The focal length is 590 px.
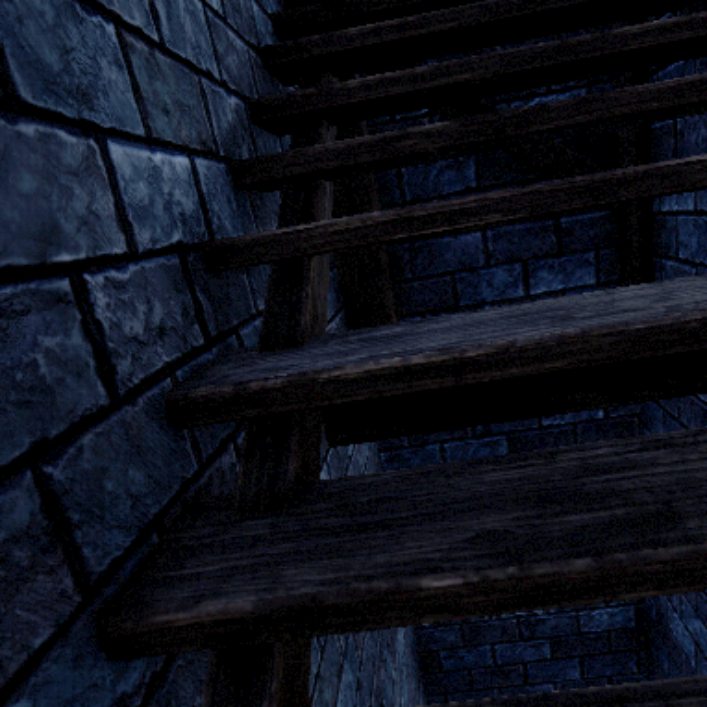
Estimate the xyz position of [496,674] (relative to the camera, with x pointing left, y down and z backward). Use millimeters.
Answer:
(-973, 2174, -3690)

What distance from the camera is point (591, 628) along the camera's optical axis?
353 centimetres

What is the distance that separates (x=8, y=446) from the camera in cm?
65

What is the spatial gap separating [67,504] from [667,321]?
863mm

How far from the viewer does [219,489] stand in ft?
3.75

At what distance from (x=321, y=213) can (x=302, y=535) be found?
1043mm

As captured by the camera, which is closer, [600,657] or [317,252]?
[317,252]

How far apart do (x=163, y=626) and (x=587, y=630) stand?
12.0 ft

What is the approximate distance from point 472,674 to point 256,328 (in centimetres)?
328

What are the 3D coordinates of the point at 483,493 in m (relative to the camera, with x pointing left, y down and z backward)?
(-0.19, 0.21, -0.83)

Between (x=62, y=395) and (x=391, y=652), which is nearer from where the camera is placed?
(x=62, y=395)

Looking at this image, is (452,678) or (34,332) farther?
(452,678)

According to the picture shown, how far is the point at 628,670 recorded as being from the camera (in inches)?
141

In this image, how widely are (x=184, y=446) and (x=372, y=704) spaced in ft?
5.35

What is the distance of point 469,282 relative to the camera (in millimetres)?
3150

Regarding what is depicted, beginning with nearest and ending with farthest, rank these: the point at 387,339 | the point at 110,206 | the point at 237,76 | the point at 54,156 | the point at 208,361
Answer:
the point at 54,156 → the point at 110,206 → the point at 387,339 → the point at 208,361 → the point at 237,76

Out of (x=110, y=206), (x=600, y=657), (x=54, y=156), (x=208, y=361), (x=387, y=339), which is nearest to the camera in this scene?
(x=54, y=156)

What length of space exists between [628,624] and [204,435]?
3.52m

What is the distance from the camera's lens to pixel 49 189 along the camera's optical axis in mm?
825

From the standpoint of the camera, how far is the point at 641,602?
3453 millimetres

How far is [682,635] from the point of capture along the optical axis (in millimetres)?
2857

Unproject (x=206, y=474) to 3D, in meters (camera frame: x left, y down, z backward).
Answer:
(0.27, 0.23, -1.10)

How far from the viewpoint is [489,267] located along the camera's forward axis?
123 inches
